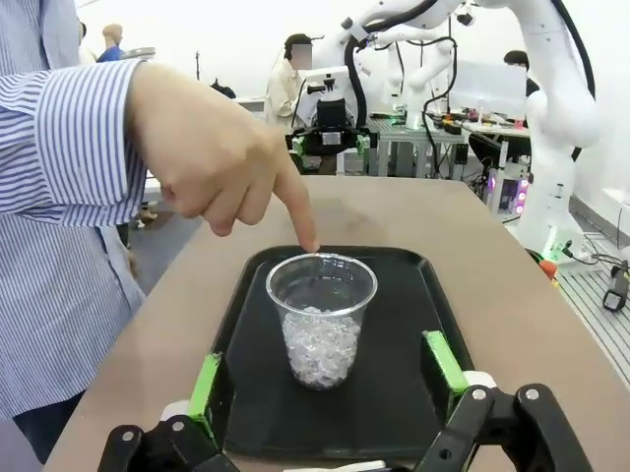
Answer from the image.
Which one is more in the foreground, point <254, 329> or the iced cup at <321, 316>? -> The iced cup at <321, 316>
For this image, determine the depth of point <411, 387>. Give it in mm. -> 326 millimeters
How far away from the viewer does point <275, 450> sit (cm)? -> 25.9 centimeters
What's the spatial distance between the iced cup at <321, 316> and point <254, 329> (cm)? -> 16.0 centimeters
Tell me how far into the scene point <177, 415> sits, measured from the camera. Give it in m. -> 0.100 meters
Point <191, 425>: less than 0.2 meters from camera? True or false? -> True
